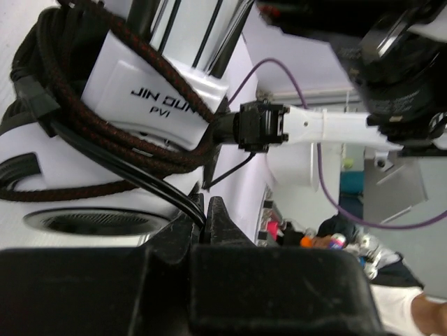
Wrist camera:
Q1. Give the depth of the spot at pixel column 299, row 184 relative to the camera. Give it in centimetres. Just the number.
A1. 93.5

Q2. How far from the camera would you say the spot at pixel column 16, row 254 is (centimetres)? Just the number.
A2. 3.4

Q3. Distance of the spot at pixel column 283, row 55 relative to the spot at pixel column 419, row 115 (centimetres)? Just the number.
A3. 55.7

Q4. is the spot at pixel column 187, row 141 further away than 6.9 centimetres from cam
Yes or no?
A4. Yes

